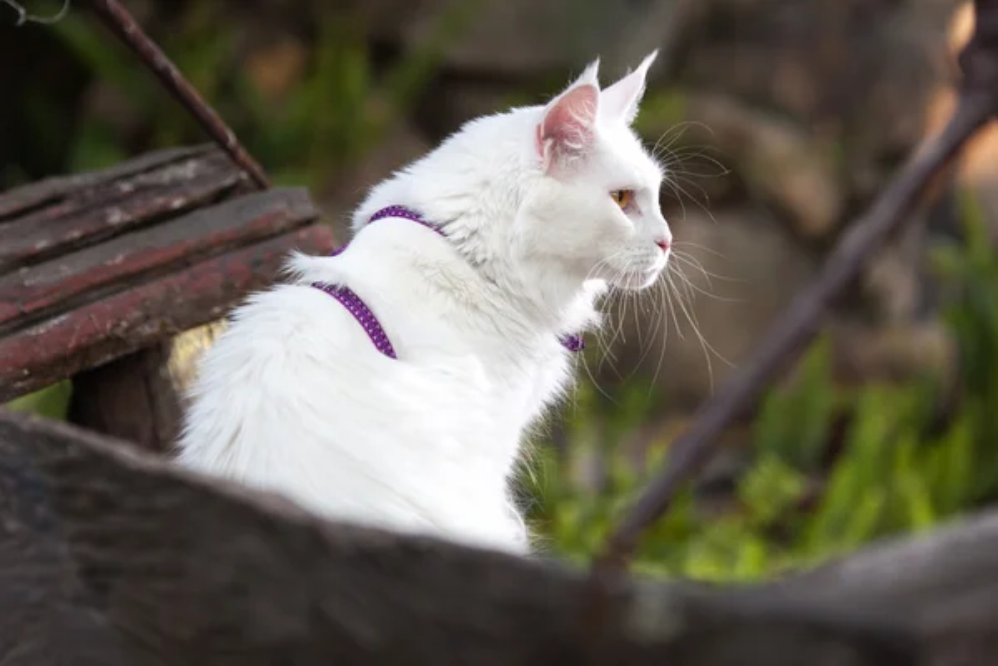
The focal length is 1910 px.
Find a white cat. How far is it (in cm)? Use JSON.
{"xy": [439, 323], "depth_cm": 123.0}
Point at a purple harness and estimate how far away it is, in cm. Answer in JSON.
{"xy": [368, 313], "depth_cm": 119.1}
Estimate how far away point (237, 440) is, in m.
1.122
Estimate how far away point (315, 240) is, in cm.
144.0
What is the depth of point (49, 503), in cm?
101.1
